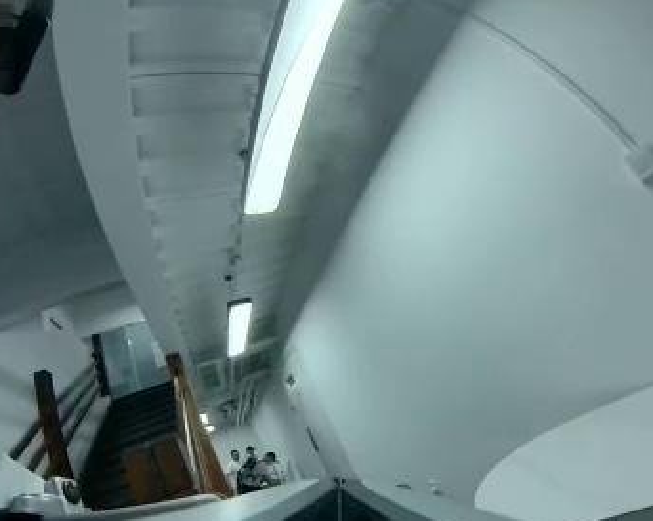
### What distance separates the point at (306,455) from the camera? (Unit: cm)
About 369.3 centimetres

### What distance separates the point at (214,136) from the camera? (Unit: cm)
About 145.0 centimetres

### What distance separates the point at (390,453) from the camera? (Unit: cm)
About 179.3 centimetres

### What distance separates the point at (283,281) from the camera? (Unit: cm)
About 285.5 centimetres

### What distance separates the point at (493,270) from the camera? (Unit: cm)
About 101.8 centimetres

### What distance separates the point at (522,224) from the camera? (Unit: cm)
About 90.3 centimetres

